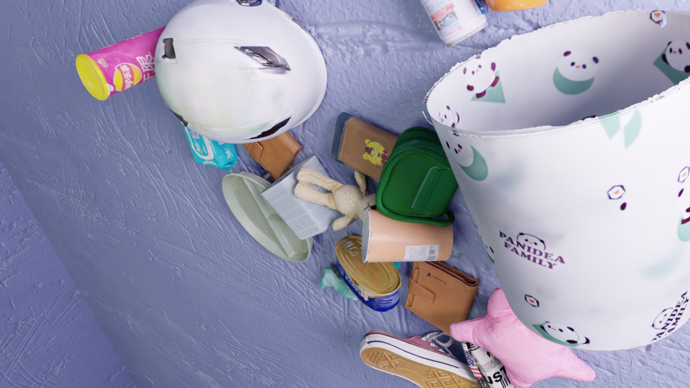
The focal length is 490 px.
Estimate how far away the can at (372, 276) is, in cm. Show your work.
Opposite edges: (335, 246), (399, 300)
Physical size: about 14.2 cm
Size in the image = sqrt((399 - 335)^2 + (300 - 246)^2) = 84 px
Depth = focal length * physical size / size in the image = 490 * 14.2 / 84 = 82.8 cm
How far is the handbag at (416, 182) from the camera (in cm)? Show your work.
Opposite edges: (416, 126), (416, 222)
Physical size: about 12.9 cm
Size in the image = 222 - 126 = 96 px
Depth = focal length * physical size / size in the image = 490 * 12.9 / 96 = 65.8 cm
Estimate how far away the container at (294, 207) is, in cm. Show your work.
Opposite edges: (286, 172), (329, 226)
Physical size: about 11.9 cm
Size in the image = sqrt((329 - 286)^2 + (226 - 172)^2) = 69 px
Depth = focal length * physical size / size in the image = 490 * 11.9 / 69 = 84.5 cm
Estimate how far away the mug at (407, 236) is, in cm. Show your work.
Opposite edges: (361, 235), (453, 235)
Physical size: about 13.2 cm
Size in the image = 453 - 361 = 92 px
Depth = focal length * physical size / size in the image = 490 * 13.2 / 92 = 70.3 cm
